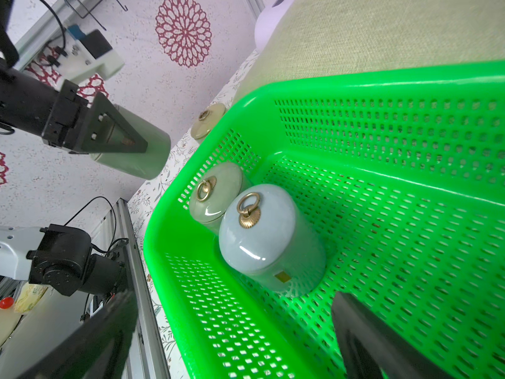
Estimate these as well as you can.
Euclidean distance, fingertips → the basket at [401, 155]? roughly 8.2 inches
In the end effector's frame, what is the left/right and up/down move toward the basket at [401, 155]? right: 6.3 inches; up: 0.8 inches
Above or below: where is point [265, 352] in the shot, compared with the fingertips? below
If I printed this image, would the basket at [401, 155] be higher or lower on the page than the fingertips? higher
